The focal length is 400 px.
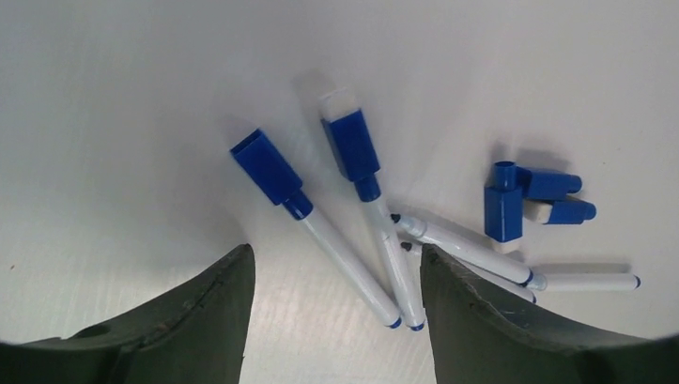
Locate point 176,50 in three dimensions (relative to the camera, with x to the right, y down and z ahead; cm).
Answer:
(-5.1, -4.4, 12.8)

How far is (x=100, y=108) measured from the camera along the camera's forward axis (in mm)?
125

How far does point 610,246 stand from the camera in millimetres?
221

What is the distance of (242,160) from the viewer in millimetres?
136

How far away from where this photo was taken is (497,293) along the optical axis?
9.6 centimetres

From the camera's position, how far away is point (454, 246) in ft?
0.58

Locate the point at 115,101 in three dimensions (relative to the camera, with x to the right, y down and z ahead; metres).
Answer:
(-0.070, -0.028, 0.126)

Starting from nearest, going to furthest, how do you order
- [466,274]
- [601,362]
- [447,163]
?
[601,362]
[466,274]
[447,163]

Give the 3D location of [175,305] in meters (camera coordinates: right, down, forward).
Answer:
(-0.036, 0.025, 0.088)

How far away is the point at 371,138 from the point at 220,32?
6.5 cm

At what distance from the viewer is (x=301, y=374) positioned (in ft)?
0.59

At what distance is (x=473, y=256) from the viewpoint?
183 mm

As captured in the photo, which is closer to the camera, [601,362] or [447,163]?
[601,362]

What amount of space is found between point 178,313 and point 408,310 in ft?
0.40

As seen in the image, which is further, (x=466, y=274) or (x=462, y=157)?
(x=462, y=157)

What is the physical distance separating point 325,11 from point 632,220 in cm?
20.1

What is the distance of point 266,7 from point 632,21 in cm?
16.4

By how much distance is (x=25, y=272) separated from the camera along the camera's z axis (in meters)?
0.13

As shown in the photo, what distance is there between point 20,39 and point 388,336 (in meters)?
0.17

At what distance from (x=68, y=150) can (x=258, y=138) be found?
5.9 centimetres

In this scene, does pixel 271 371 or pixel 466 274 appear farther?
pixel 271 371

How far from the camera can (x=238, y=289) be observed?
0.12 meters

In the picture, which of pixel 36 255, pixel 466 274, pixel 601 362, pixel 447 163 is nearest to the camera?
pixel 601 362
